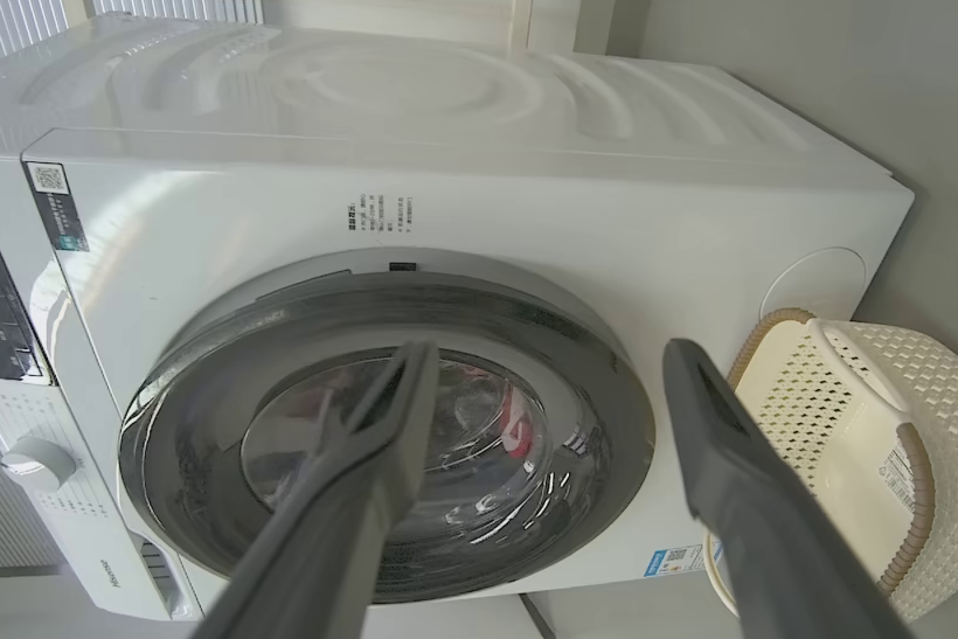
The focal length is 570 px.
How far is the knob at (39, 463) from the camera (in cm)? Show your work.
Physical span ≈ 5.7 cm
Edge pixels: (16, 440), (61, 485)
Span in the image = √((61 − 16)² + (485 − 440)²) = 64 px
Distance = focal length × physical span / span in the image = 570 × 5.7 / 64 = 50.8 cm
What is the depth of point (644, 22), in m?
1.195
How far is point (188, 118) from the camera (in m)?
0.454
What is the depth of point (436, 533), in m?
0.703
